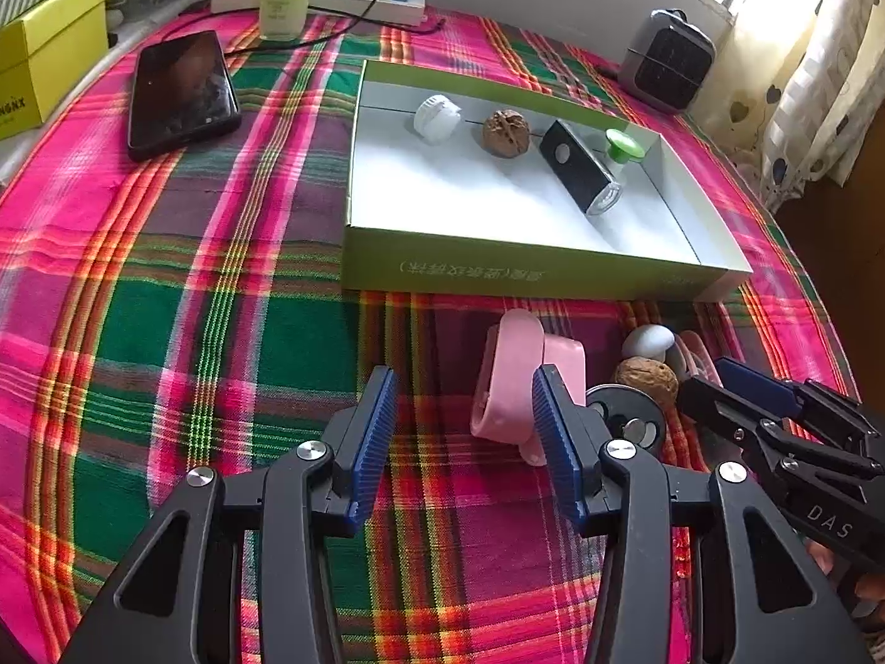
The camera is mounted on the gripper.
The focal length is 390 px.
Prompt: What gripper opening do I need for the walnut at (503, 132) (cm)? Answer in JSON.
Response: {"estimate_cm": 2.9}

Prompt: If I'm looking through this camera, how far away is the plaid cloth (cm)? Answer in JSON.
Response: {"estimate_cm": 11.7}

Prompt: Tell me the distance between the walnut at (503, 132) and the box at (448, 217). Report lengths in cm. Answer in JSON.
Response: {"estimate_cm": 7.3}

